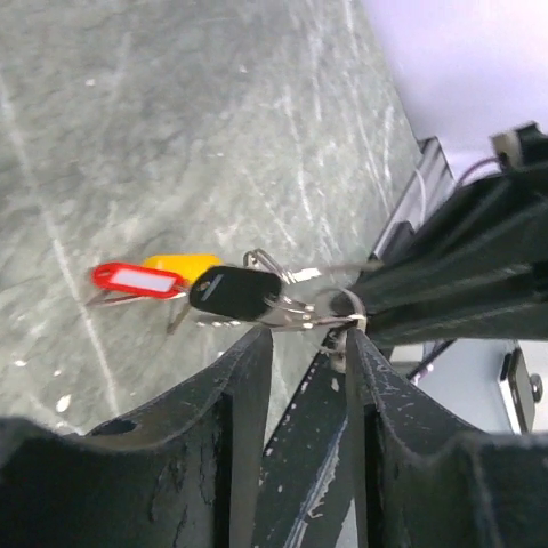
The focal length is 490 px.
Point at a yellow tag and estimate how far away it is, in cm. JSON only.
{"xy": [178, 267], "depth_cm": 27.3}
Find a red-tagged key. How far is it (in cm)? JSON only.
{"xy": [118, 276], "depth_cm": 25.9}
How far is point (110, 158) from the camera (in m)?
0.274
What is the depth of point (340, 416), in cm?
42.4
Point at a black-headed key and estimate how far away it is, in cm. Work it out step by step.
Pixel: (236, 291)
Edges: (231, 318), (240, 267)
Apparent span = √((240 − 231)² + (318 − 267)²) = 52 px
True span ≈ 2.0 cm
Depth = focal length × true span / apparent span = 490 × 2.0 / 52 = 18.8 cm
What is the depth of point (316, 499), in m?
0.382
